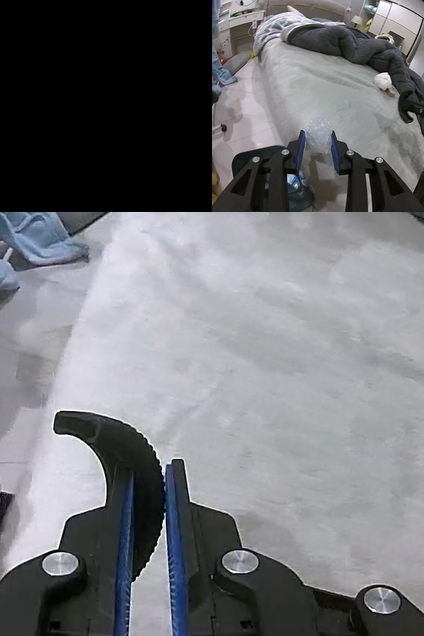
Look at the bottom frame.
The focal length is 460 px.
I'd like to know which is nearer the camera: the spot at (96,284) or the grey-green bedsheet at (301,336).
the grey-green bedsheet at (301,336)
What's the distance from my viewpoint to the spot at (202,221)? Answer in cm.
~35.6 cm
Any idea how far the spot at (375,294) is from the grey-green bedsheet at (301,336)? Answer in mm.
~62 mm
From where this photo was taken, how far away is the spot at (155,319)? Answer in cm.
~29.8 cm
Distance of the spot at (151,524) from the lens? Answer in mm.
~120 mm
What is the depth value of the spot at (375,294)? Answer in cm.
~27.1 cm
